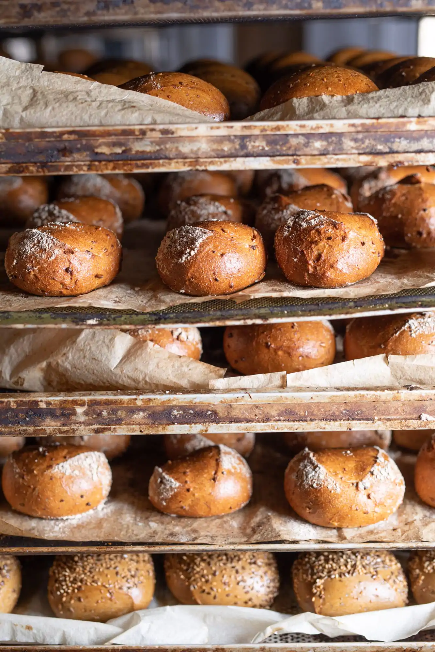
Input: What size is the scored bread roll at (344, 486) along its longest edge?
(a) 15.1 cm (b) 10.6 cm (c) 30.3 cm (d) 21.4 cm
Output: b
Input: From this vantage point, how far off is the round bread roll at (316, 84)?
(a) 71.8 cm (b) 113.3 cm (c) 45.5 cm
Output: a
